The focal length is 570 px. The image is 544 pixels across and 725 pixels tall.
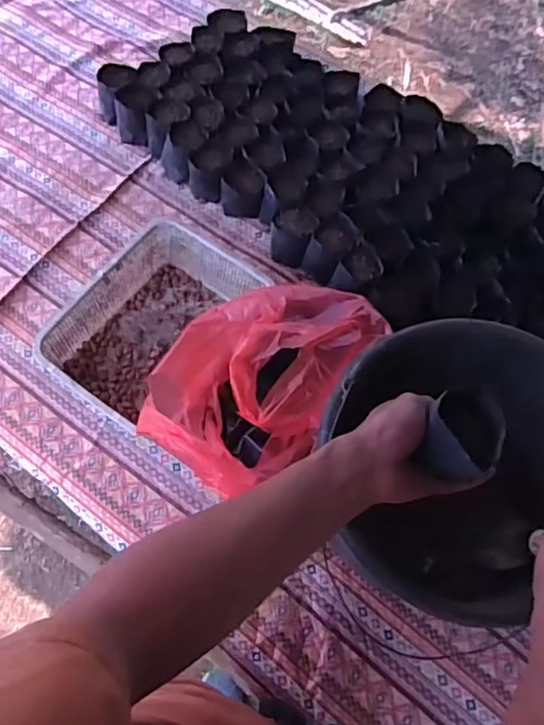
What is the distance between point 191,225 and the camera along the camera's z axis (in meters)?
0.933

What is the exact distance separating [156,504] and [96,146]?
634 mm

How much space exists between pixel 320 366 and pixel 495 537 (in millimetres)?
272

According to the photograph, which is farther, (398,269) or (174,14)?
(174,14)

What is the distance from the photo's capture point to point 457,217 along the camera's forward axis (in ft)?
2.986

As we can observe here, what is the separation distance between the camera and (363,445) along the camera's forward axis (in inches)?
18.55

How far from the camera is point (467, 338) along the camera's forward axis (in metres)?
0.632

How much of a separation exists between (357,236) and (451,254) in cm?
14.1

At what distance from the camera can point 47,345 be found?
0.743 m

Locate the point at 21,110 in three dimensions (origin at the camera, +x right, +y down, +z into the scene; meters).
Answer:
(-0.445, -0.442, 1.002)

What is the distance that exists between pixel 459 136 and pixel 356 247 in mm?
290

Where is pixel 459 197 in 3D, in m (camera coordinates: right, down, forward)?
(0.276, -0.245, 0.928)

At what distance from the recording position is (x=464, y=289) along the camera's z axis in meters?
0.867

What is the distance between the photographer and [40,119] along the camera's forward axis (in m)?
0.999

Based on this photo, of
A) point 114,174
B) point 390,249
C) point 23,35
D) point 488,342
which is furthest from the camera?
point 23,35

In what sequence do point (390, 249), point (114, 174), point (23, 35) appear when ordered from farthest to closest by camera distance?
point (23, 35) > point (114, 174) > point (390, 249)

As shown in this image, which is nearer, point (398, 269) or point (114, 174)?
point (398, 269)

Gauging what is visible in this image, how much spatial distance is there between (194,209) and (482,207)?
0.441m

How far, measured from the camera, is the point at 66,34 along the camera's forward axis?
110.0 centimetres

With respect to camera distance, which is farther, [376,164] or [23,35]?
[23,35]

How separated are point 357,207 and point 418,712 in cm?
68.1

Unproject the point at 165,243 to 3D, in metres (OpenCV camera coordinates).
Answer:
(-0.163, -0.177, 0.862)

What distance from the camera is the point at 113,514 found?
70.9cm
